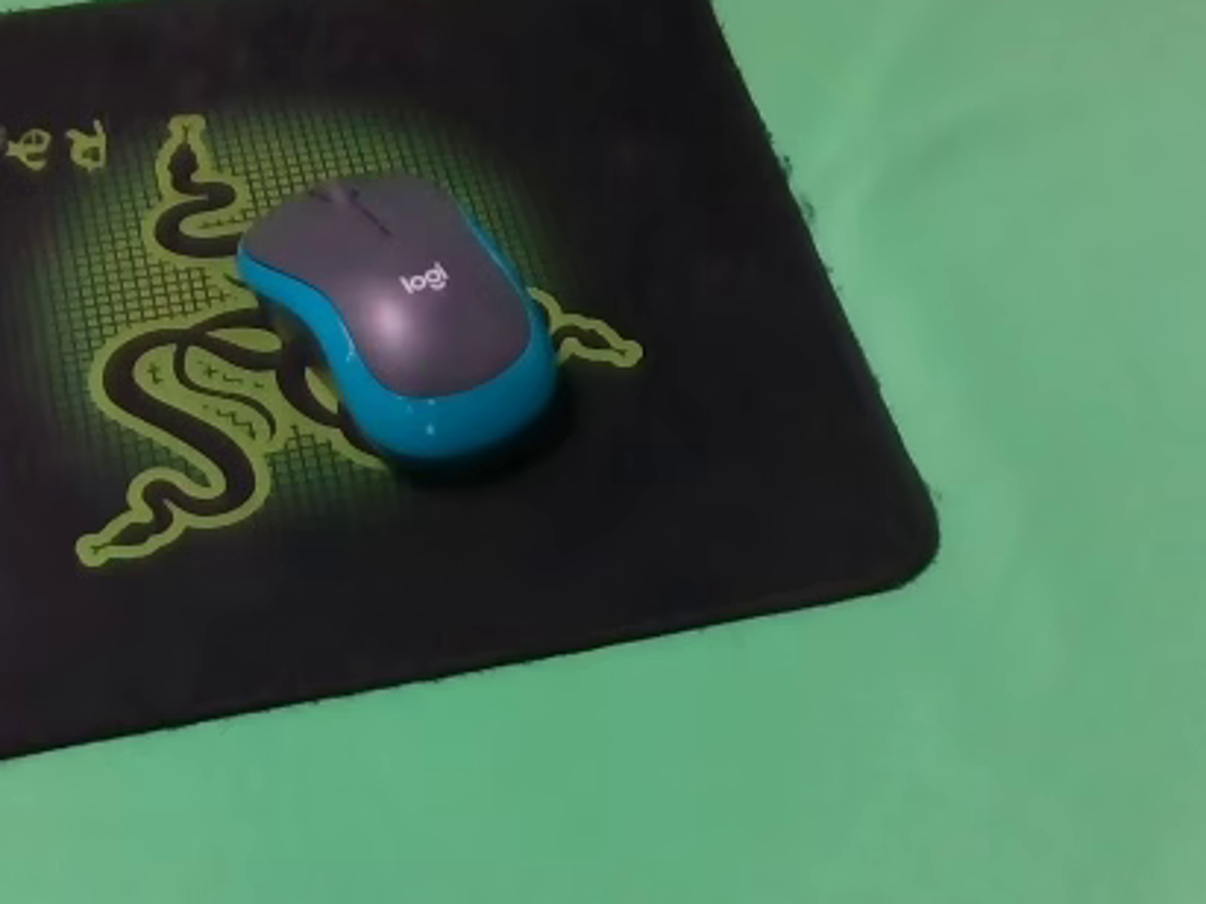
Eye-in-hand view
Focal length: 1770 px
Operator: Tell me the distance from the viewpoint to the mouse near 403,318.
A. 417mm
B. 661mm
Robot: A
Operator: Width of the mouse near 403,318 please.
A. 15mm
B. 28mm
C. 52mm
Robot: C
